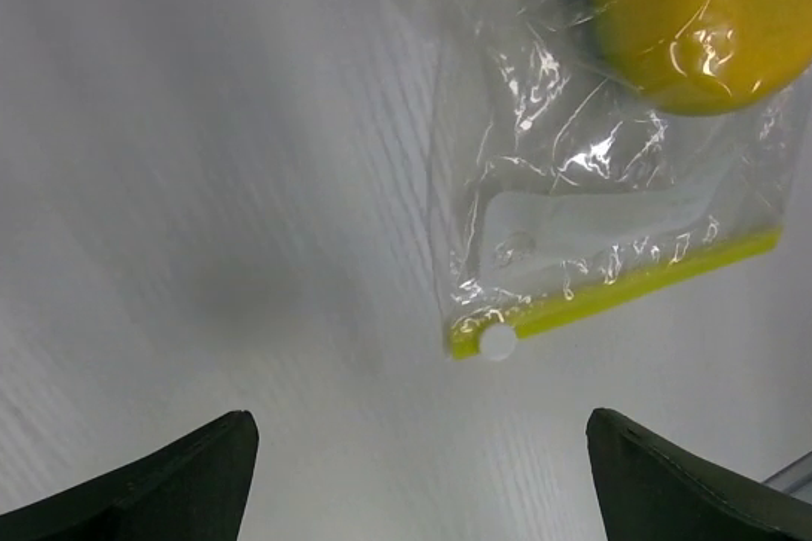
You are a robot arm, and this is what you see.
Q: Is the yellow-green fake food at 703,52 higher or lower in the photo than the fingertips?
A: Higher.
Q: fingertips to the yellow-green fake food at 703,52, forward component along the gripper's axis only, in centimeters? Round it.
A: 10 cm.
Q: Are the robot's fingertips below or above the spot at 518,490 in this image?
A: Above.
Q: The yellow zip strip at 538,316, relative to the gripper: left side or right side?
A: Right.
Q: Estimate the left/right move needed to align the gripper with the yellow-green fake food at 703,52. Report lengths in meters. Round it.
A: Right by 0.08 m.
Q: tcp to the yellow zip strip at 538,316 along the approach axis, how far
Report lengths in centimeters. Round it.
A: 8 cm.
